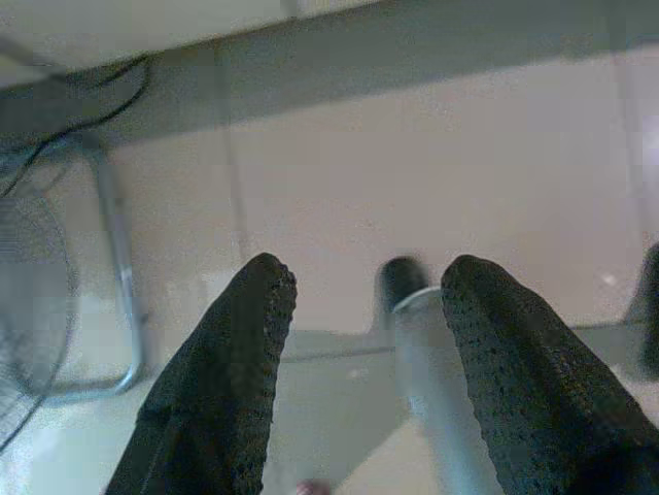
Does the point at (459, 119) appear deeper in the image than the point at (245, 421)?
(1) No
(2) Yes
2
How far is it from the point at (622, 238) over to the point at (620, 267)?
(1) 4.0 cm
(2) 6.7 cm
1
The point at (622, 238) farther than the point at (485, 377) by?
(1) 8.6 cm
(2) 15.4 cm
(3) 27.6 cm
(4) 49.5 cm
4
